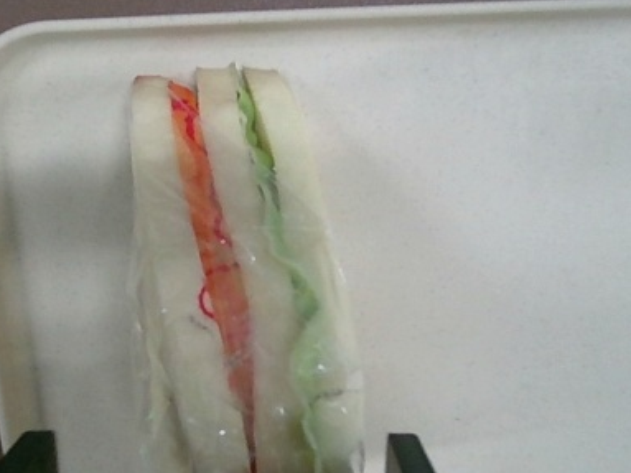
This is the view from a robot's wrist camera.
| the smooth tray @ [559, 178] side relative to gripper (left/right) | right |
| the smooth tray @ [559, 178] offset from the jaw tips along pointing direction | 6 cm |
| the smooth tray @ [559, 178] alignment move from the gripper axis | 11 cm right; 6 cm up |
